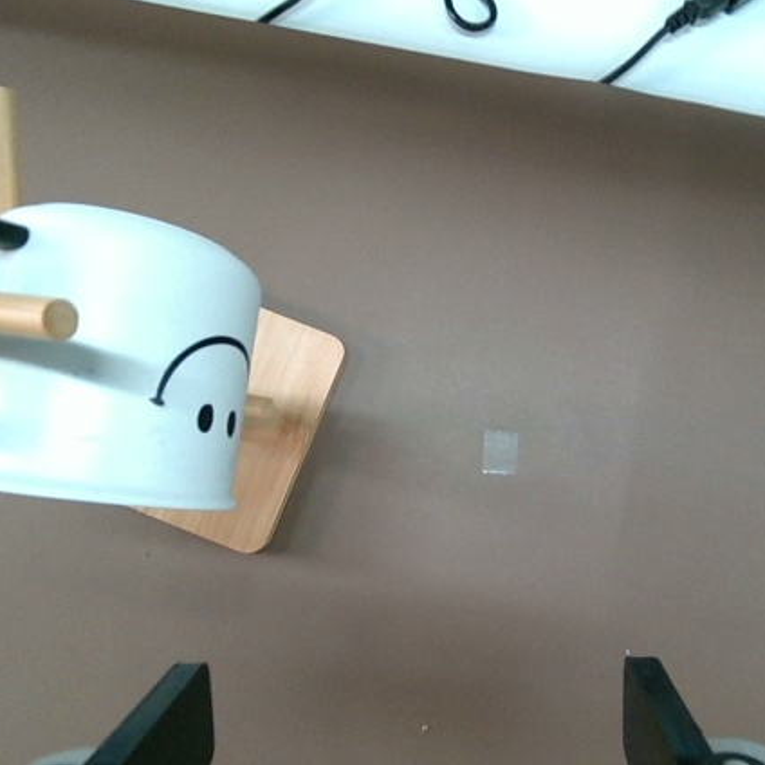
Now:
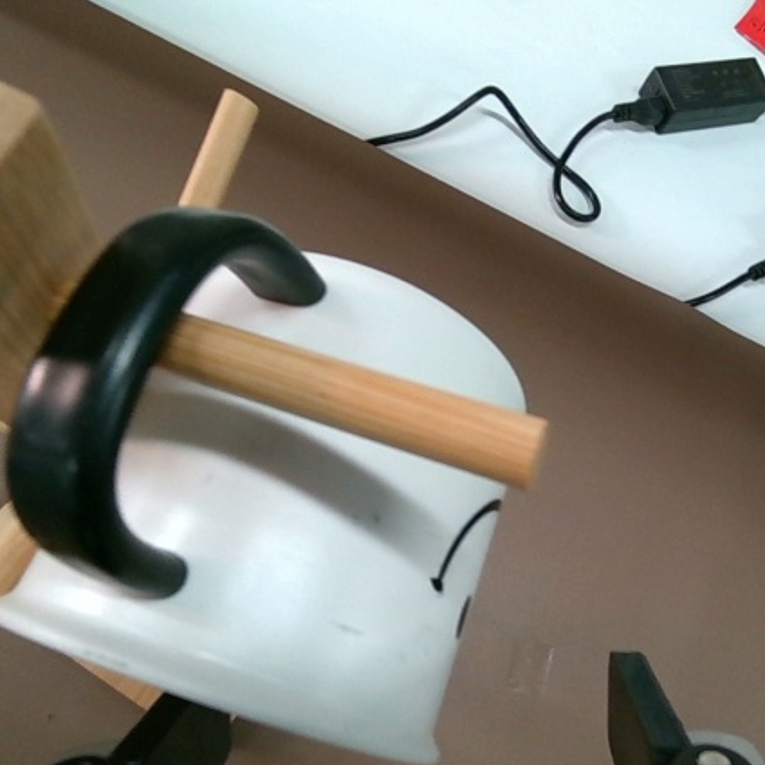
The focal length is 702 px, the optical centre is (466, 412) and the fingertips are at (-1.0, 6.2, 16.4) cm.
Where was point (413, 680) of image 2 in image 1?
[157, 461]
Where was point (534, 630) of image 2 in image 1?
[498, 420]
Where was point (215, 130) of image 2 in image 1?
out of view
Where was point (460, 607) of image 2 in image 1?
[196, 412]
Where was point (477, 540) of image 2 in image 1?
[196, 368]
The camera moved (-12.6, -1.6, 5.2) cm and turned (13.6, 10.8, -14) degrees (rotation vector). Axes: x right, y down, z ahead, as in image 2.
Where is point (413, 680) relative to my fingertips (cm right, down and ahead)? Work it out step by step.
Match in image 1: (157, 461)
Lens distortion: small
Corrected for the turn = (157, 461) rotated by (-13.6, -10.8, 14) degrees = (-57, 541)
Shift in x = -57 − 413 = -470 px
Pixels from centre = -57 − 466 = -523 px
Depth = (focal length × move right − pixels from centre × move ahead) / shift = (702 × (-12.6) − (-523) × 5.2) / (-470) = (-8845.2 − (-2719.6)) / (-470) = -6125.6 / (-470) = 13.0 cm
Right of the camera = (x − centre x) × depth / focal length = (413 − 466) × 13.0 / 702 = -1.0 cm
Down from the camera = (y − centre y) × depth / focal length = (680 − 412) × 13.0 / 702 = 5.0 cm
Offset = (right, down, depth) − fingertips = (-1.0, 5.0, 13.0) − (-1.0, 6.2, 16.4) = (0.0, -1.2, -3.4) cm
Would the fingertips close on that exact spot? maybe
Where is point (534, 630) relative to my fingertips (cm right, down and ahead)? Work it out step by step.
Match in image 1: (498, 420)
Lens distortion: small
Corrected for the turn = (498, 420) rotated by (-13.6, -10.8, 14) degrees = (340, 581)
Shift in x = 340 − 534 = -194 px
Pixels from centre = 340 − 466 = -126 px
Depth = (focal length × move right − pixels from centre × move ahead) / shift = (702 × (-12.6) − (-126) × 5.2) / (-194) = (-8845.2 − (-655.2)) / (-194) = -8190 / (-194) = 42.2 cm
Right of the camera = (x − centre x) × depth / focal length = (534 − 466) × 42.2 / 702 = 4.1 cm
Down from the camera = (y − centre y) × depth / focal length = (630 − 412) × 42.2 / 702 = 13.1 cm
Offset = (right, down, depth) − fingertips = (4.1, 13.1, 42.2) − (-1.0, 6.2, 16.4) = (5.1, 6.9, 25.8) cm
Would the fingertips close on that exact spot? no
